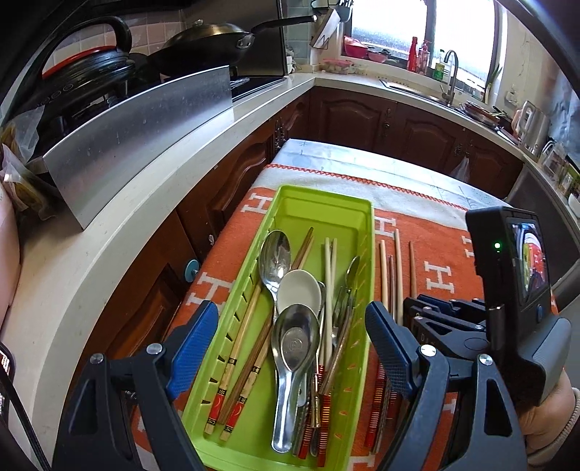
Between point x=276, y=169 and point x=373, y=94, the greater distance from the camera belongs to point x=373, y=94.
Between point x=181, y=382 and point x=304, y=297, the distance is 14.6 cm.
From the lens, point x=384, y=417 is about 14.2 cm away.
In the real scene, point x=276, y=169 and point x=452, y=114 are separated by 85.0 cm, point to point.
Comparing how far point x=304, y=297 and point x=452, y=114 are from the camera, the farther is point x=452, y=114.
